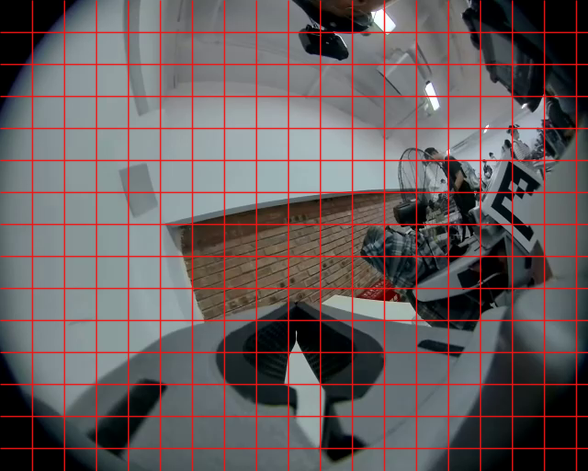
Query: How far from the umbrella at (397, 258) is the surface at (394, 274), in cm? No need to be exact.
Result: 2 cm
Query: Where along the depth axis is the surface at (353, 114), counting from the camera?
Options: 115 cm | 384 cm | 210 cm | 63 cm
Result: 210 cm
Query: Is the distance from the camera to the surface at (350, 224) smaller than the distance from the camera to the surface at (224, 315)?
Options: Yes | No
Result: No
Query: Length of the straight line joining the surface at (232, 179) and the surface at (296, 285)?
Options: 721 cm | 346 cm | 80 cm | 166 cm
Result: 80 cm
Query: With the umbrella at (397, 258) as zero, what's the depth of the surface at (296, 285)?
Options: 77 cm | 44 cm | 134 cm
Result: 77 cm
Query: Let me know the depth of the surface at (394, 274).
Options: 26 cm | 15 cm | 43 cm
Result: 15 cm
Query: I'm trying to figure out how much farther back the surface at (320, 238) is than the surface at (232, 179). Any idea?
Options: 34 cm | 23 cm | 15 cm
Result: 34 cm
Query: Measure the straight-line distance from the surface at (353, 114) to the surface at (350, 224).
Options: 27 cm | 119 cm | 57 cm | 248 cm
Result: 248 cm
